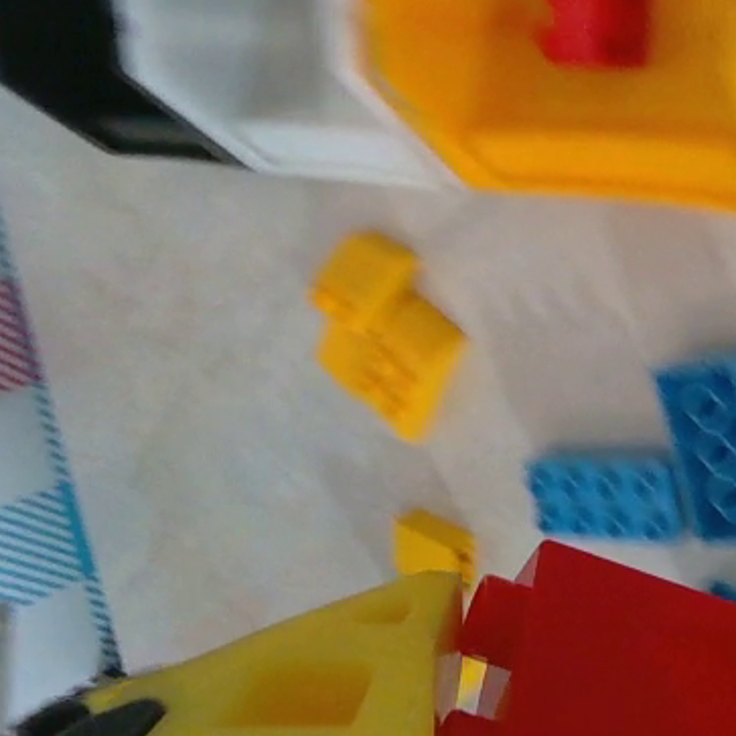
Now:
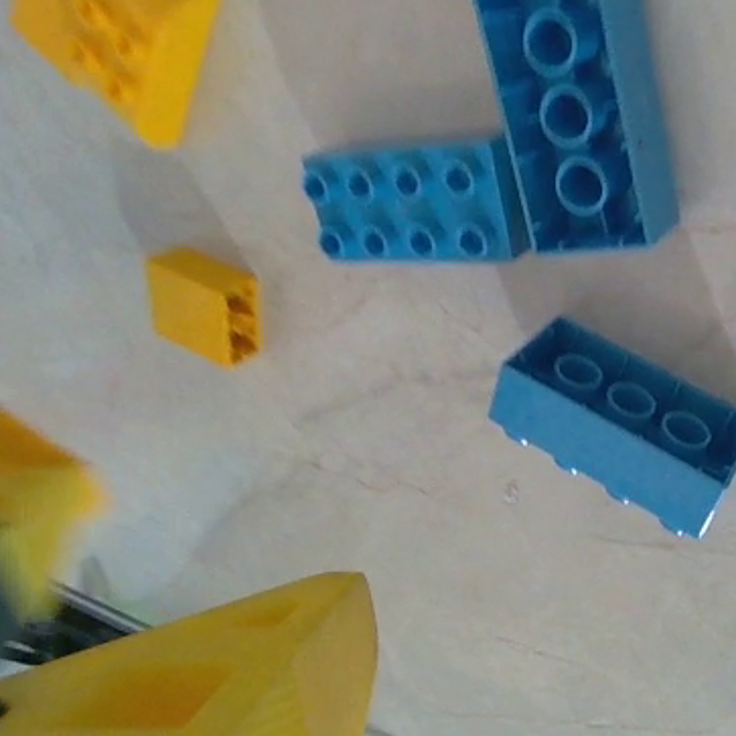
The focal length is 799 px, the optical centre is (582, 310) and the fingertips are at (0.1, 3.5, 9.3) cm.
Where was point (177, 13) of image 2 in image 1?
[437, 361]
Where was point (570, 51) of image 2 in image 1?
[723, 418]
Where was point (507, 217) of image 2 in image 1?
[677, 516]
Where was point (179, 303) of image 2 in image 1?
[418, 553]
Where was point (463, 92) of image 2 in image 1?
[638, 418]
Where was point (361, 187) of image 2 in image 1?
[571, 490]
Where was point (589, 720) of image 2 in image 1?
out of view
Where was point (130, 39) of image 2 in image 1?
[407, 380]
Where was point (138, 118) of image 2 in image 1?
[399, 423]
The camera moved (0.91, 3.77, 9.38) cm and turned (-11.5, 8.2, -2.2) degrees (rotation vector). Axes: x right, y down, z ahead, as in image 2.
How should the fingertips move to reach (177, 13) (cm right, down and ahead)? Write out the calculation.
In image 1: (437, 361)
Lens distortion: small
Corrected for the turn = (437, 361) rotated by (11.5, -8.2, 2.2) degrees = (314, 190)
Disparity in y = 190 - 13 = 177 px
Pixels from centre = 190 - 310 = -120 px
Depth = (focal length · move down - pixels from centre · move ahead) / disparity = (799 · 3.77 - (-120) · 9.38) / 177 = (3012.23 - (-1125.6)) / 177 = 4137.83 / 177 = 23.4 cm
Right of the camera ≈ -12.0 cm
Down from the camera ≈ -8.8 cm
Offset = (right, down, depth) - fingertips = (-12.0, -8.8, 23.4) - (0.1, 3.5, 9.3) = (-12.1, -12.3, 14.1) cm
Would closing now pinch that exact spot? no
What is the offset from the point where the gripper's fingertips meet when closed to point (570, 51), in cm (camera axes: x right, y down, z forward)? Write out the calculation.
In image 1: (723, 418)
Lens distortion: small
Corrected for the turn = (723, 418) rotated by (11.5, -8.2, 2.2) degrees = (605, 259)
Disparity in y = 259 - 51 = 208 px
Pixels from centre = 259 - 310 = -51 px
Depth = (focal length · move down - pixels from centre · move ahead) / disparity = (799 · 3.77 - (-51) · 9.38) / 208 = (3012.23 - (-478.38)) / 208 = 3490.61 / 208 = 16.8 cm
Right of the camera = (x - centre x) · depth / focal length = (570 - 582) · 16.8 / 799 = -0.3 cm
Down from the camera = (y - centre y) · depth / focal length = (51 - 310) · 16.8 / 799 = -5.4 cm
Offset = (right, down, depth) - fingertips = (-0.3, -5.4, 16.8) - (0.1, 3.5, 9.3) = (-0.4, -8.9, 7.5) cm
Would closing now pinch that exact spot? no
